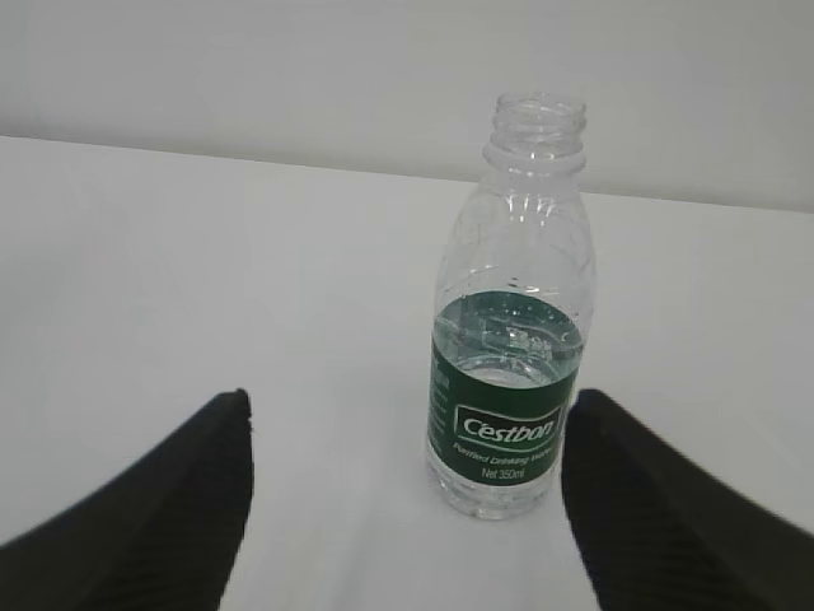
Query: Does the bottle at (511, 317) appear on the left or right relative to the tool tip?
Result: right
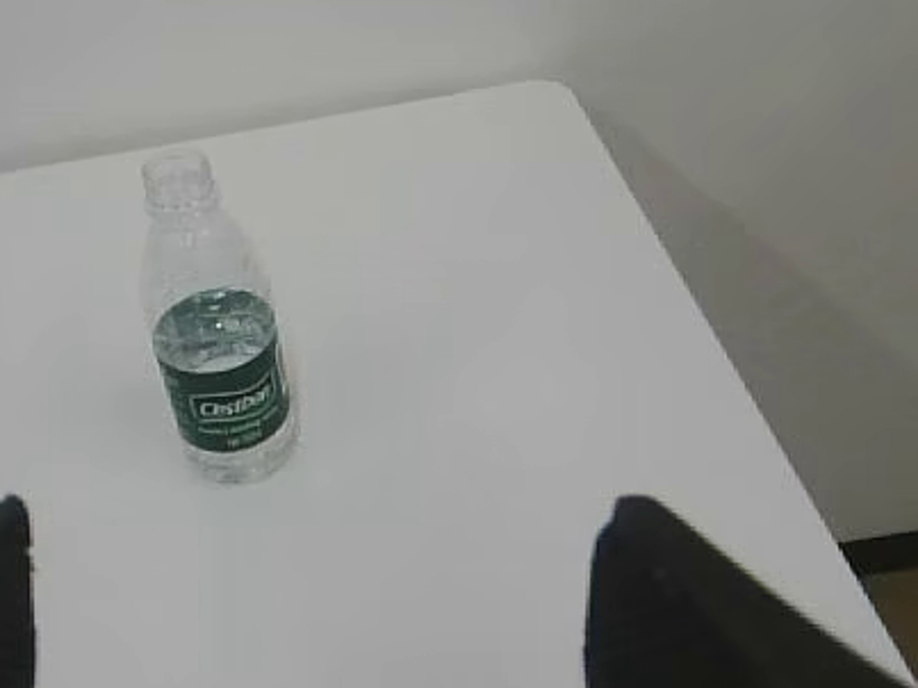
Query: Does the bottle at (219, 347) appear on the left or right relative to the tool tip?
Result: left
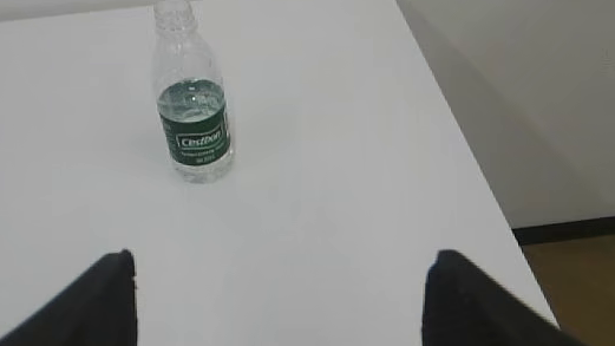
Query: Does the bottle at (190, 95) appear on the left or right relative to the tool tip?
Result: left
